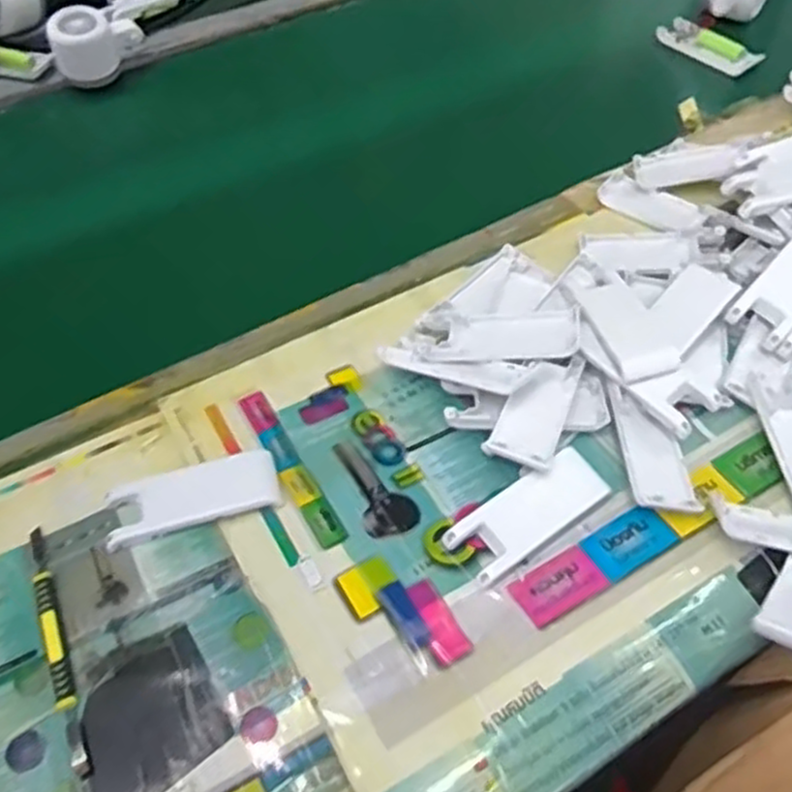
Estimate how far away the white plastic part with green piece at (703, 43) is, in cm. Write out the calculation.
Edges: (658, 26), (751, 69)
Physical span ~ 10.5 cm
Span in pixels = sqrt((751 - 658)**2 + (69 - 26)**2) = 102 px
Focal length ~ 770 px
Depth = focal length * physical span / span in pixels = 770 * 10.5 / 102 = 79.3 cm
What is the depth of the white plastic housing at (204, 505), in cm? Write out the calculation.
Edges: (105, 539), (280, 489)
Physical span ~ 11.1 cm
Span in pixels = sqrt((280 - 105)**2 + (539 - 489)**2) = 182 px
Depth = focal length * physical span / span in pixels = 770 * 11.1 / 182 = 47.0 cm
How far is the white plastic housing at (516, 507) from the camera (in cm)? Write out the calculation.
Edges: (447, 550), (578, 453)
Physical span ~ 9.8 cm
Span in pixels = sqrt((578 - 447)**2 + (550 - 453)**2) = 163 px
Depth = focal length * physical span / span in pixels = 770 * 9.8 / 163 = 46.3 cm
